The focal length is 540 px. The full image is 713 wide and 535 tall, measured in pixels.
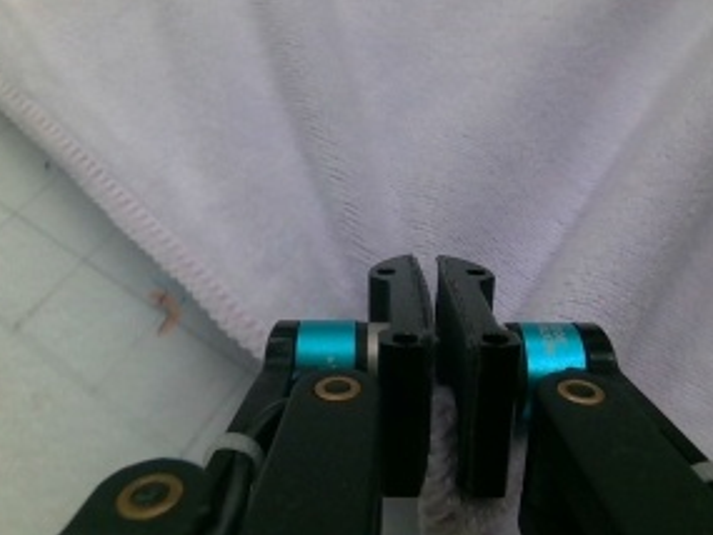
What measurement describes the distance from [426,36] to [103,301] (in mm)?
116

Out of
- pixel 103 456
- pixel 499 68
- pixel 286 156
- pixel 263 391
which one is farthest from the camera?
pixel 499 68

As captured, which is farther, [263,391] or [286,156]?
[286,156]

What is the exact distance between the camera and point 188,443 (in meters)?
0.105

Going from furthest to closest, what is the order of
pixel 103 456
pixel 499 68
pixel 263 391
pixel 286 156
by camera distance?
pixel 499 68, pixel 286 156, pixel 103 456, pixel 263 391

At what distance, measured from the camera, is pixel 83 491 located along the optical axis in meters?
0.101

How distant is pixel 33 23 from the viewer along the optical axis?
0.505ft

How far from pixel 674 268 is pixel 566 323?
41mm

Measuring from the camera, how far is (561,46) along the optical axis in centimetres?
16.0

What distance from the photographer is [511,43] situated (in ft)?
0.527

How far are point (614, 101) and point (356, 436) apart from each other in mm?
130

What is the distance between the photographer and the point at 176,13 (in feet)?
0.519

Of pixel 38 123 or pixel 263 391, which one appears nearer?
pixel 263 391

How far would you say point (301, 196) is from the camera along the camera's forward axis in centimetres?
11.9

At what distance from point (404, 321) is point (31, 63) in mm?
125

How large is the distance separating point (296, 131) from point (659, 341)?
9.1 cm

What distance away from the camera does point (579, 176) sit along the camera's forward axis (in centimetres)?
12.8

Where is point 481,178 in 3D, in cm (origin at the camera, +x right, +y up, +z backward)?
(2.9, 2.1, -12.5)

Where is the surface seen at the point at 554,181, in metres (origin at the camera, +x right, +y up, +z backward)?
(0.047, 0.020, -0.127)

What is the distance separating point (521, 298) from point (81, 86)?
120 mm

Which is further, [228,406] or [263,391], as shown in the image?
[228,406]

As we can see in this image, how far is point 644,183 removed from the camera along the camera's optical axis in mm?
121

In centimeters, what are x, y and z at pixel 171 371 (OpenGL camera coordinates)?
(-3.8, -2.1, -11.2)
